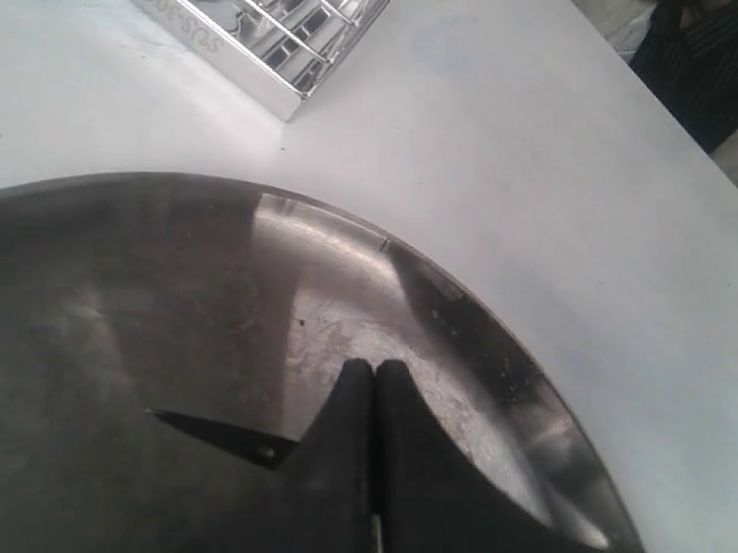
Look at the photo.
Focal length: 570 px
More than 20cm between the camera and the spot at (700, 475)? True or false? True
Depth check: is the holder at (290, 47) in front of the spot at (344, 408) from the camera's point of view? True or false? False
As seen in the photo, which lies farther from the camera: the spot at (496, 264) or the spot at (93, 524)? The spot at (496, 264)
